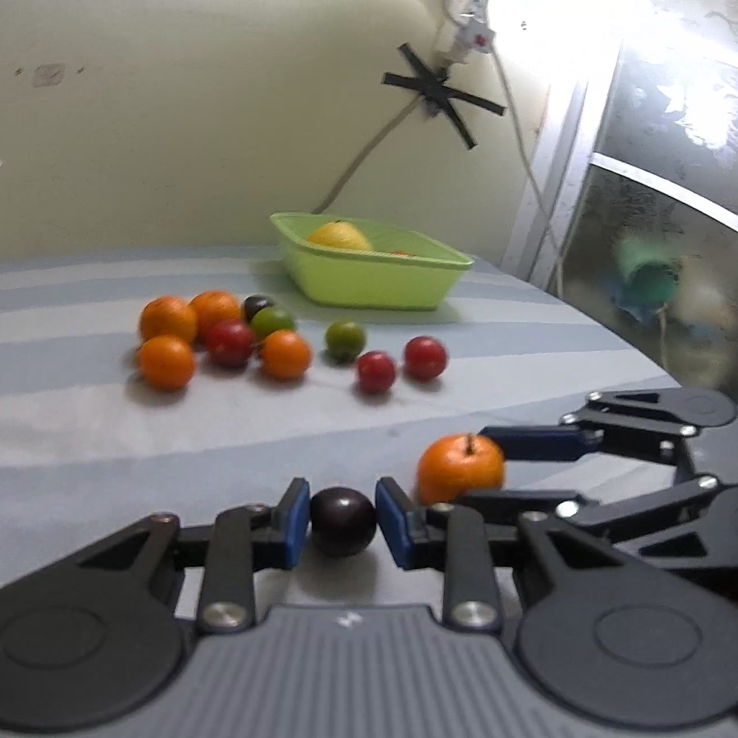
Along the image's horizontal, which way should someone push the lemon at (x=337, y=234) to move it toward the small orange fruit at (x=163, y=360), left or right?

left

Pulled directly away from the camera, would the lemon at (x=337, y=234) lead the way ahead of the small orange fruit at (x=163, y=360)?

yes

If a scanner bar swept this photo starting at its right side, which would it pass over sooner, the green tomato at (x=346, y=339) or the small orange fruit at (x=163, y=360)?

the green tomato

